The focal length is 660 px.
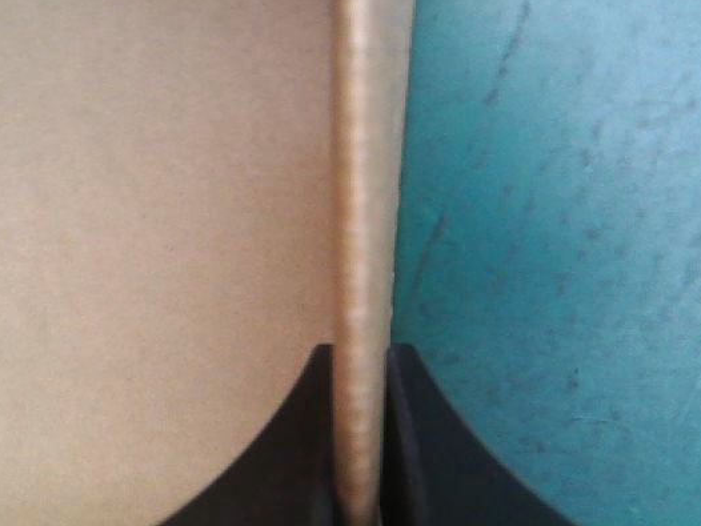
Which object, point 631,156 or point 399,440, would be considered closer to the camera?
point 399,440

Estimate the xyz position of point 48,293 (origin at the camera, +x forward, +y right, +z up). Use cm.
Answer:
(17.7, -8.0, -0.8)

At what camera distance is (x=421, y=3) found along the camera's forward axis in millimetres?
156

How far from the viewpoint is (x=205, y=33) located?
0.155m

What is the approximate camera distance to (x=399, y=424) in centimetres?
9.2

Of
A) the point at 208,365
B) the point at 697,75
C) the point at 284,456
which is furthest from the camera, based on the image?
the point at 208,365

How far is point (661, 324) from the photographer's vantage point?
16.5 centimetres

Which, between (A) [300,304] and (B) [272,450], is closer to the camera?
(B) [272,450]

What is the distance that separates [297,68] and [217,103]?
21 mm

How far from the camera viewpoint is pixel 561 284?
0.549ft

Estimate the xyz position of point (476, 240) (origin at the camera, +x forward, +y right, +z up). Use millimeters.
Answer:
(169, 32, 6)

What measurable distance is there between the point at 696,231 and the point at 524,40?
6.1 cm

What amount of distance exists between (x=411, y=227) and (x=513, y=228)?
26 millimetres

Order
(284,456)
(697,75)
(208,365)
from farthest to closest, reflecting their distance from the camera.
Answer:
(208,365) → (697,75) → (284,456)

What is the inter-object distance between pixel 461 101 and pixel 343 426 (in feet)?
0.318

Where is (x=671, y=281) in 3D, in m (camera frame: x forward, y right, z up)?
(0.162, 0.078, -0.004)

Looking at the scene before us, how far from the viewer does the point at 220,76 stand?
6.19 inches

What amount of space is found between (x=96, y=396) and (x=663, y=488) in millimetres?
152

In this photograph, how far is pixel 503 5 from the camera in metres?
0.152

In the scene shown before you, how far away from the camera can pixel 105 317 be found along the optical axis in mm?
177

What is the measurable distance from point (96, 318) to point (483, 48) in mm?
121

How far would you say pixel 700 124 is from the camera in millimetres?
151

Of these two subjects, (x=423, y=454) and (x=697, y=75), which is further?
(x=697, y=75)
